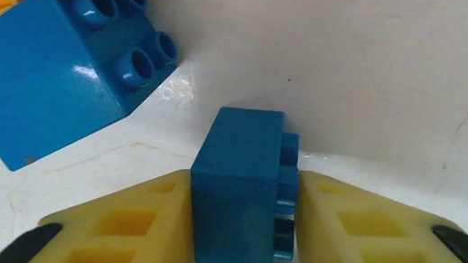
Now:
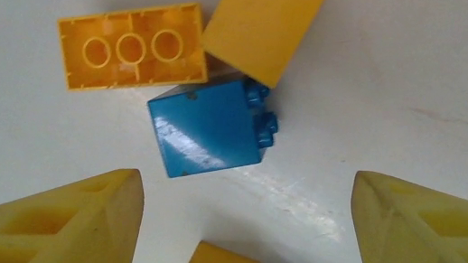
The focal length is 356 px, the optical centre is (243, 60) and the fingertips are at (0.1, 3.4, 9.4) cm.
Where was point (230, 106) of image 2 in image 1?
[48, 36]
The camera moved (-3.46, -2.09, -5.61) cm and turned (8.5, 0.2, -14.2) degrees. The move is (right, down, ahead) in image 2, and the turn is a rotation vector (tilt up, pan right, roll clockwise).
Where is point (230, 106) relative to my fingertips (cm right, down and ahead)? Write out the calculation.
In image 1: (48, 36)
Lens distortion: small
With the camera's turn undone = (48, 36) rotated by (-8.5, -0.2, 14.2) degrees = (53, 41)
Parallax in x = 53 − 230 = -177 px
Pixels from centre = 53 − 243 = -190 px
Depth = (focal length × move right − pixels from centre × move ahead) ÷ parallax = (356 × (-3.46) − (-190) × (-5.61)) ÷ (-177) = (-1231.76 − 1065.9) ÷ (-177) = -2297.66 ÷ (-177) = 13.0 cm
Right of the camera = (x − centre x) × depth ÷ focal length = (230 − 243) × 13.0 ÷ 356 = -0.5 cm
Down from the camera = (y − centre y) × depth ÷ focal length = (106 − 60) × 13.0 ÷ 356 = 1.7 cm
Offset = (right, down, depth) − fingertips = (-0.5, 1.7, 13.0) − (0.1, 3.4, 9.4) = (-0.6, -1.7, 3.6) cm
Is that point where the fingertips would close? no
